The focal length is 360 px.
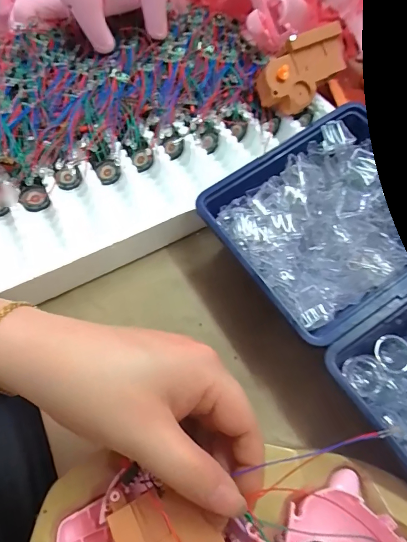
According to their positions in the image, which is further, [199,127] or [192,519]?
[199,127]

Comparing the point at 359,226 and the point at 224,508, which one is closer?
the point at 224,508

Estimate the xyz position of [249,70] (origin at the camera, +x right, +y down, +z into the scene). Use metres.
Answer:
(0.048, -0.206, 0.367)

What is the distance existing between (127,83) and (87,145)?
78 millimetres

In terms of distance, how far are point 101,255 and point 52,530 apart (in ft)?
0.56

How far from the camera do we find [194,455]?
0.15 m

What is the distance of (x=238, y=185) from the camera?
0.28m

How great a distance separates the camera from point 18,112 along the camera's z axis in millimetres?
316

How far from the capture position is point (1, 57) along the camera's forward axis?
34.1 centimetres

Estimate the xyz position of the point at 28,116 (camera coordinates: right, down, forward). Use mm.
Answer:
(-156, -138, 318)

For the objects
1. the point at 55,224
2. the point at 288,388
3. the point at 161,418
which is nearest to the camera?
the point at 161,418

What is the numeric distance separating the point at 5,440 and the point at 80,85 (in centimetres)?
32.8

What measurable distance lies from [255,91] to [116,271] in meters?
0.22

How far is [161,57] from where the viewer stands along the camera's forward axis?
0.36m

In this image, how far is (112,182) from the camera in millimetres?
338

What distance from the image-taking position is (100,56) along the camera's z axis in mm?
355

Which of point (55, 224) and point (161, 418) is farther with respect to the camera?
point (55, 224)

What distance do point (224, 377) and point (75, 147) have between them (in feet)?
0.83

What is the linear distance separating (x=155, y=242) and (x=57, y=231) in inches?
3.82

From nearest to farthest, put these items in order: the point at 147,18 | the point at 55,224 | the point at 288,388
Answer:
the point at 288,388 < the point at 55,224 < the point at 147,18

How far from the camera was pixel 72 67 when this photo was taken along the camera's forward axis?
34.3 centimetres

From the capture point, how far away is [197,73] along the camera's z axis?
35.4 centimetres

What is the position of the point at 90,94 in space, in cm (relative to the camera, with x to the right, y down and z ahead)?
(-10.5, -16.4, 33.1)
